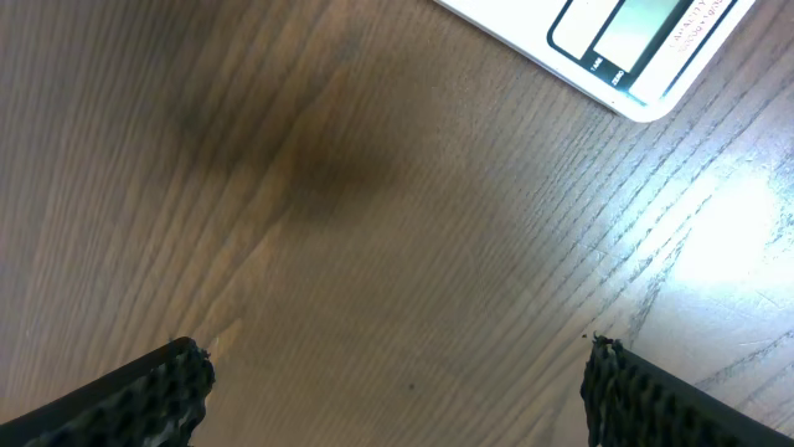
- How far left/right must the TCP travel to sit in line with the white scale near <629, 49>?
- I'd say 3.7 inches to the right.
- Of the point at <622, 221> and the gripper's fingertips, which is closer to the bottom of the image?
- The gripper's fingertips are closer to the bottom edge than the point at <622, 221>.
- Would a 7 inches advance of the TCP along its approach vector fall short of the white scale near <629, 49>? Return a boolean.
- false
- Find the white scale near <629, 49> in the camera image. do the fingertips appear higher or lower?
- In the camera image, the fingertips appear lower than the white scale near <629, 49>.
